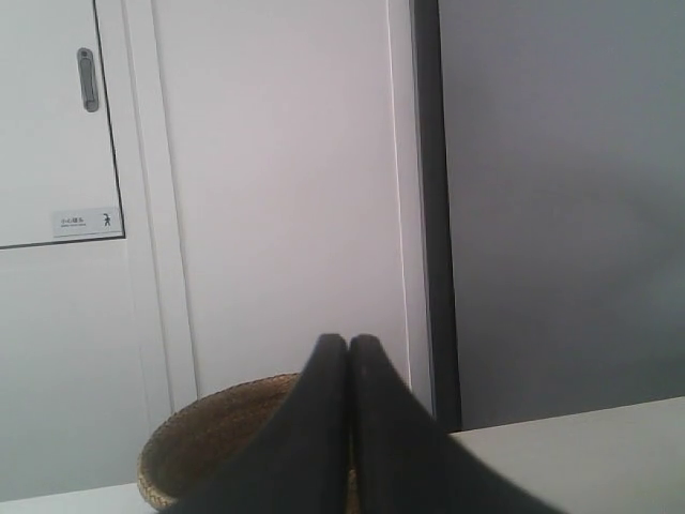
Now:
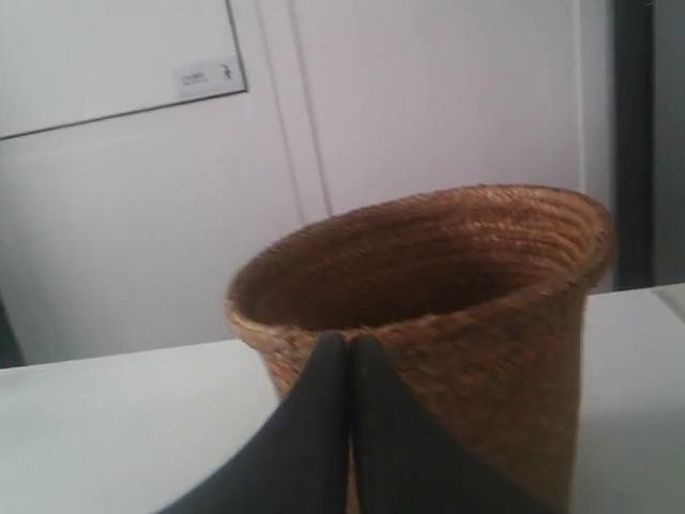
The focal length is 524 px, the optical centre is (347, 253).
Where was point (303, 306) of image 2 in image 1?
[189, 470]
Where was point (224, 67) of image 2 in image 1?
[104, 215]
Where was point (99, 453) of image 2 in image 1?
out of view
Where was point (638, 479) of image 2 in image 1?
out of view
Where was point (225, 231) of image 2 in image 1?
[84, 366]
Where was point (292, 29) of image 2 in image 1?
[174, 190]
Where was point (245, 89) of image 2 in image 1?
[123, 235]
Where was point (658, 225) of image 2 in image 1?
[459, 365]
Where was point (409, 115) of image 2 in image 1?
[270, 267]
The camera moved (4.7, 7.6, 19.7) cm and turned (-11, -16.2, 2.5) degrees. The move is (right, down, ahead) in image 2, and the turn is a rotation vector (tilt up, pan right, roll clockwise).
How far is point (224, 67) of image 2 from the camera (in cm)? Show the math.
In image 1: (104, 215)
Lens distortion: small
Without the rotation = (104, 215) rotated by (11, 16.2, -2.5) degrees = (259, 125)
Parallax in y = 125 - 67 = 58 px
Pixels from centre = 125 - 253 = -128 px
Depth = (focal length * move down - pixels from centre * move ahead) / parallax = (524 * 7.6 - (-128) * 19.7) / 58 = (3982.4 - (-2521.6)) / 58 = 6504 / 58 = 112.1 cm
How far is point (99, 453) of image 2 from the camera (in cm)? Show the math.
In image 1: out of view, so can't triangulate
Estimated depth ~ 61.3 cm
